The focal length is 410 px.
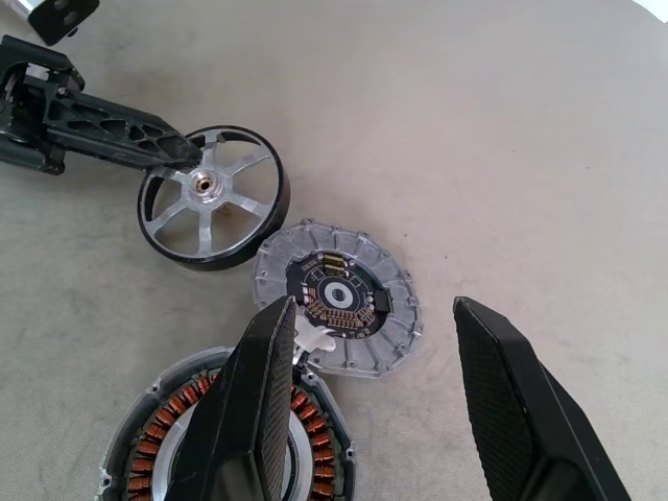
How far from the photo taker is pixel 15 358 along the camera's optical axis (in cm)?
18.8

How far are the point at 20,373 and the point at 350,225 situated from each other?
7.12 inches

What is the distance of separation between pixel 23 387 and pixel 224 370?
165 mm

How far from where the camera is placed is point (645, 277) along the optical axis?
26.4 cm

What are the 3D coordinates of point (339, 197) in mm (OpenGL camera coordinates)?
(7, 33, -263)

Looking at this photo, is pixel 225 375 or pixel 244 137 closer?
pixel 225 375

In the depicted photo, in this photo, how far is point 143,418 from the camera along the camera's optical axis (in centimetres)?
15.8

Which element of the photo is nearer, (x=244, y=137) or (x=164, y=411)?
(x=164, y=411)

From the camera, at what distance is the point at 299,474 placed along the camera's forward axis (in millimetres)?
155

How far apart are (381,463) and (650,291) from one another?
207 mm

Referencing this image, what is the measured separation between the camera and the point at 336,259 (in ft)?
0.709

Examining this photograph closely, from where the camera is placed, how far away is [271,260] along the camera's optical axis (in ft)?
0.661

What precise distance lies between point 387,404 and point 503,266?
118 mm

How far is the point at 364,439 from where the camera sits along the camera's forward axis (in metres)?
0.186

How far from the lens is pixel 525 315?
237 mm

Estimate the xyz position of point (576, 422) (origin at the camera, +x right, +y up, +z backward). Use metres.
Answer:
(0.039, -0.027, -0.064)

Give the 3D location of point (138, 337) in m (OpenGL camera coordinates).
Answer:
(-0.094, -0.044, -0.201)

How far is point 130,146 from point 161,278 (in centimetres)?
6.9

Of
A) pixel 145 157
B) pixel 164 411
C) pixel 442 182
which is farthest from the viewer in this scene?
pixel 442 182

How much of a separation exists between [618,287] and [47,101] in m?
0.335

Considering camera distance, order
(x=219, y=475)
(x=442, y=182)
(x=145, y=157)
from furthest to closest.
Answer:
(x=442, y=182) > (x=145, y=157) > (x=219, y=475)

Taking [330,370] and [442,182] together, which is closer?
[330,370]

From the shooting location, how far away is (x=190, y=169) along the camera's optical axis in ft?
0.738
